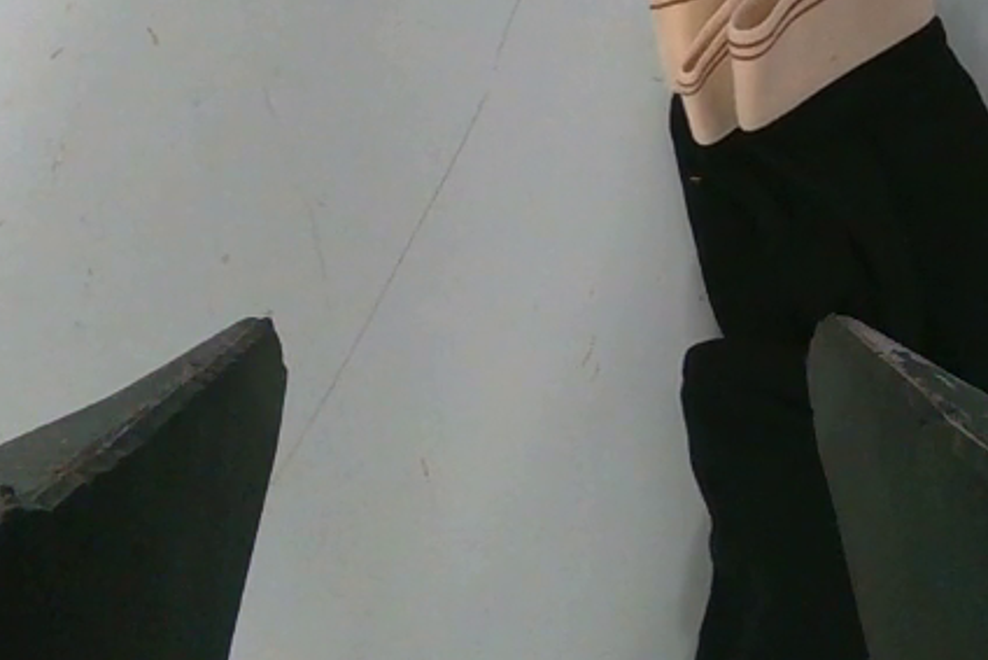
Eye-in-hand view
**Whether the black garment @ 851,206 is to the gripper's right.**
Yep.

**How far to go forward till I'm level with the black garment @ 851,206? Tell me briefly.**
About 0.09 m.

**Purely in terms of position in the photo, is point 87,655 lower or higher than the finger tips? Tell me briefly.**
Point 87,655 is lower in the photo.

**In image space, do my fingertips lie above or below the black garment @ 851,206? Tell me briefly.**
The fingertips appear below the black garment @ 851,206 in the picture.

